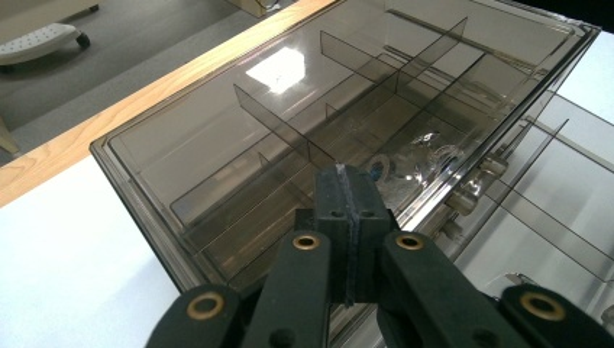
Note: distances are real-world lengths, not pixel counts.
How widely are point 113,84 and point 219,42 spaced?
0.481 meters

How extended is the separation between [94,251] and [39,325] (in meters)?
0.051

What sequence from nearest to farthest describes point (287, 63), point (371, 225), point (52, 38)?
point (371, 225) → point (287, 63) → point (52, 38)

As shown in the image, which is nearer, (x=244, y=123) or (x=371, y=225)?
(x=371, y=225)

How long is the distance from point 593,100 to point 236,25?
1.491 m

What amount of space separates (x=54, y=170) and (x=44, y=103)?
1319 millimetres

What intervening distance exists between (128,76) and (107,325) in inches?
55.14

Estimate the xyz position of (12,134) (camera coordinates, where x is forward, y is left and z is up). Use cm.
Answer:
(119.1, 112.7, 15.2)

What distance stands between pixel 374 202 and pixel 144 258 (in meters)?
0.197

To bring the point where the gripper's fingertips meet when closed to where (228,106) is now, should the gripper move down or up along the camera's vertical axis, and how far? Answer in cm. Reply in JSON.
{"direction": "up", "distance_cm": 4.9}

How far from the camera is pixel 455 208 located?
0.135 m

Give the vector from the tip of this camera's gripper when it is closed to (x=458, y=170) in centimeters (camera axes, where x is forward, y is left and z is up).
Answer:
(1.0, -5.0, 0.9)

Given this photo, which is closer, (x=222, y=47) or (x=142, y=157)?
(x=142, y=157)

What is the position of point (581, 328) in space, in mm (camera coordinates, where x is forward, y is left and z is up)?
(50, -44, -25)

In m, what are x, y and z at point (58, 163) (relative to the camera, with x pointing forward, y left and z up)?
(0.302, 0.241, 0.011)

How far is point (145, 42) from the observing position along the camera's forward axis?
1.462 m

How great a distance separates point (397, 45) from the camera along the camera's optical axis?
0.253m

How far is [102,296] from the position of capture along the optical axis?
0.208m

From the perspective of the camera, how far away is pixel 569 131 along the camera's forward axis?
25.6 centimetres

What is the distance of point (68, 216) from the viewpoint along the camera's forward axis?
244mm

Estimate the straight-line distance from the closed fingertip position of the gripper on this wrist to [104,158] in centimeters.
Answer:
10.4

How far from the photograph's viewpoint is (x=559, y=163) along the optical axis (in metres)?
0.239

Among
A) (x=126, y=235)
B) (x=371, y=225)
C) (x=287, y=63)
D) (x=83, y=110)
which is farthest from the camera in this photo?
(x=83, y=110)

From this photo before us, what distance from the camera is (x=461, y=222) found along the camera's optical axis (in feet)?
0.720

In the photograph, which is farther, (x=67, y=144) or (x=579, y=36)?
(x=67, y=144)

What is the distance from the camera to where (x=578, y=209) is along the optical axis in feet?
0.714

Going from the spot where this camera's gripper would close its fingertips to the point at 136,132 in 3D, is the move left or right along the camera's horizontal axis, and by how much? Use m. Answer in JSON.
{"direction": "left", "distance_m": 0.096}
